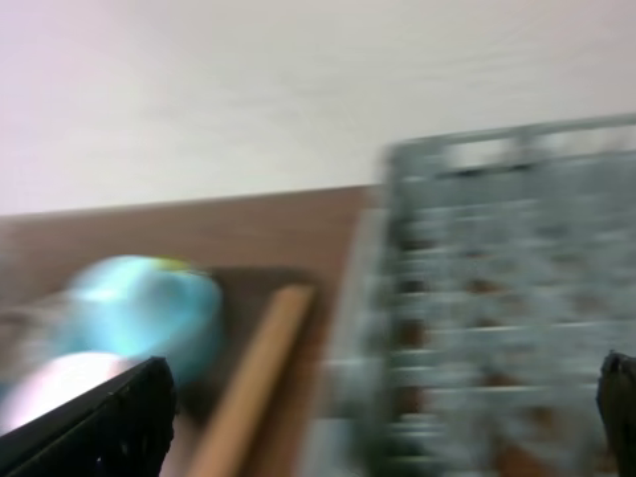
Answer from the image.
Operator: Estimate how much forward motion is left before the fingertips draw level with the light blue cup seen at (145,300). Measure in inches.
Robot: It's 8.1 in.
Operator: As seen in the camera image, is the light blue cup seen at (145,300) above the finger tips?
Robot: Yes.
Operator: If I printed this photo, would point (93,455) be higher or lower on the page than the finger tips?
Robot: In the photo, point (93,455) appears lower than the finger tips.
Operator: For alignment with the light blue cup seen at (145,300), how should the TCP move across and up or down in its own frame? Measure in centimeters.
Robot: You'd move 18.0 cm left and 10.9 cm down.
